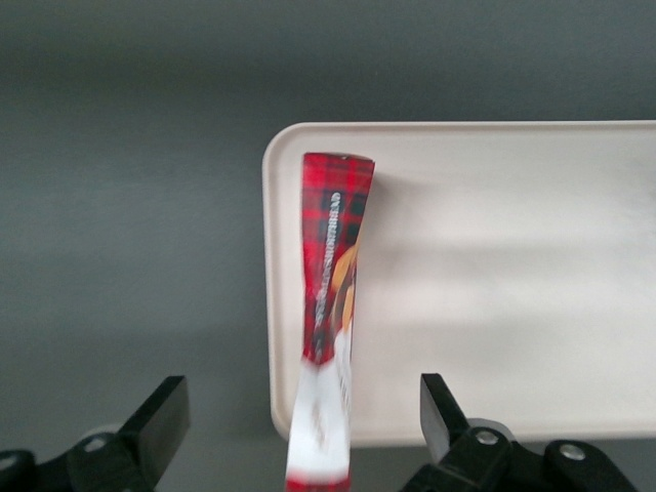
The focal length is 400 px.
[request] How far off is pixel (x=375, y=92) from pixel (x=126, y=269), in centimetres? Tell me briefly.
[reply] From pixel (x=126, y=269) to pixel (x=375, y=92) it is 24.5 centimetres.
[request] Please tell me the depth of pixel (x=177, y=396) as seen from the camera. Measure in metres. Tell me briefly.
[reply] Pixel (x=177, y=396) is at a depth of 0.139 metres.
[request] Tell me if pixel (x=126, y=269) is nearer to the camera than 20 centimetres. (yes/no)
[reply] no
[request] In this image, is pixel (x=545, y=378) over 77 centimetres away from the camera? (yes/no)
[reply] no
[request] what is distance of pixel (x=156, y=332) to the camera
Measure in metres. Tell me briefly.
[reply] Pixel (x=156, y=332) sits 0.329 metres from the camera.
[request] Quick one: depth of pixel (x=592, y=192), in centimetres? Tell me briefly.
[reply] From the viewpoint of this photo, pixel (x=592, y=192) is 32.2 centimetres away.
